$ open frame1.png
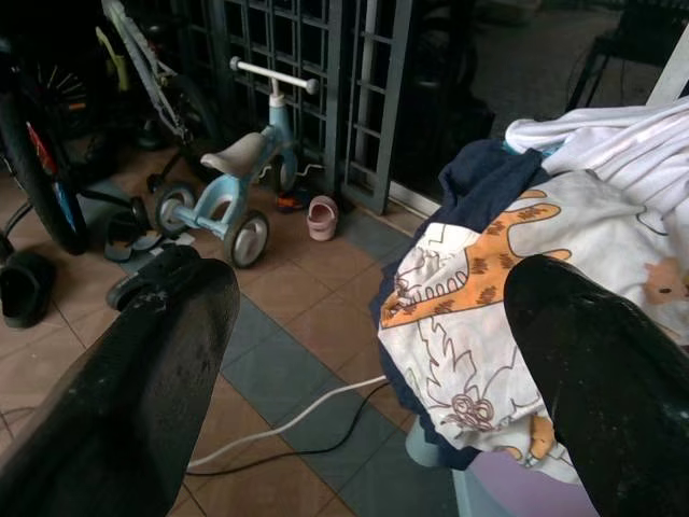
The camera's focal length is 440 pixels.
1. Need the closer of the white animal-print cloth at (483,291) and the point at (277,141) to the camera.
The white animal-print cloth at (483,291) is in front.
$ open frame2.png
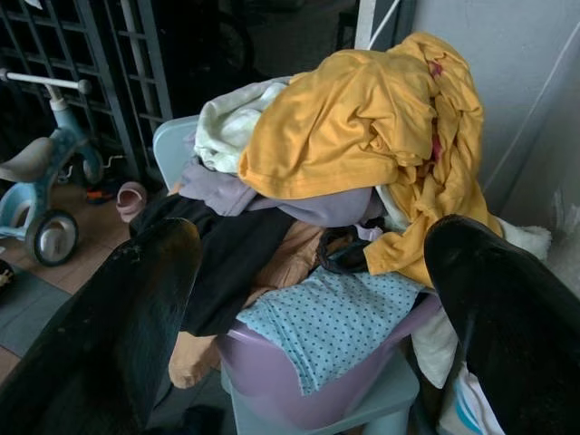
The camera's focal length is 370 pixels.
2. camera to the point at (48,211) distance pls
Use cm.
Around 107.2 cm.
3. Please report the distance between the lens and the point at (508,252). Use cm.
Looks like 7.6 cm.
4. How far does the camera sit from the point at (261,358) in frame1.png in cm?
Approximately 105.1 cm.
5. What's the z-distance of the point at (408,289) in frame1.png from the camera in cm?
Around 36.7 cm.
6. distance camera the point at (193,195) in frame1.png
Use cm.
Estimated at 132.0 cm.
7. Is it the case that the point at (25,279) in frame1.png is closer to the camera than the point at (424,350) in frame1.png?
no
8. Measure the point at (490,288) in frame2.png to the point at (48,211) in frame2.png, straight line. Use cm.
Around 125.3 cm.
